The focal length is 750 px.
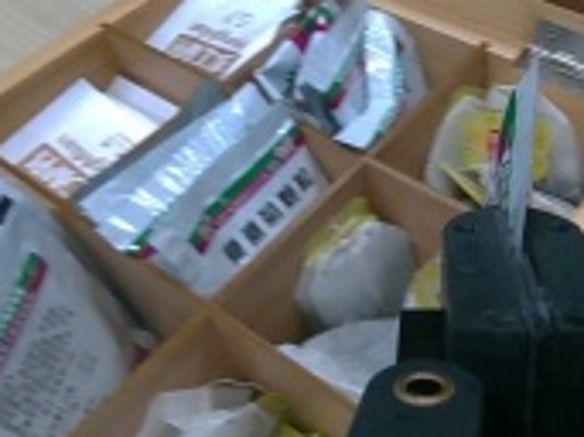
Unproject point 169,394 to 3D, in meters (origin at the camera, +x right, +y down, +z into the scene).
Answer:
(-0.032, 0.047, 0.210)

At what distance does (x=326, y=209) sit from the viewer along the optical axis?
9.26 inches

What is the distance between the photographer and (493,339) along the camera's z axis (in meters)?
0.077

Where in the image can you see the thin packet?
(513,151)

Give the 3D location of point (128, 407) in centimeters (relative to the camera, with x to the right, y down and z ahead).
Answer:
(-4.1, 5.0, 20.6)

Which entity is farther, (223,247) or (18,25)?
(18,25)

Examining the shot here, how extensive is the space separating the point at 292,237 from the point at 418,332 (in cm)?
13.8

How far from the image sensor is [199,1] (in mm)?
337

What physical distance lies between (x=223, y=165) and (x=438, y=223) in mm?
70

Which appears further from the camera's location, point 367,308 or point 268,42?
point 268,42

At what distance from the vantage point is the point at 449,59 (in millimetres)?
278

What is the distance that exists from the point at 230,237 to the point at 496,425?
6.55 inches

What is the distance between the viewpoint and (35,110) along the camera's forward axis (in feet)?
1.030

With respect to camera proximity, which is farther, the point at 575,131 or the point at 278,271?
the point at 575,131

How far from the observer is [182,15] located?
0.336 meters

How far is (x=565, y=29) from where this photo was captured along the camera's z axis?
25.3cm

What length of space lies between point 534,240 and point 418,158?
6.32 inches

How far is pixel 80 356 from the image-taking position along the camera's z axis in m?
0.239
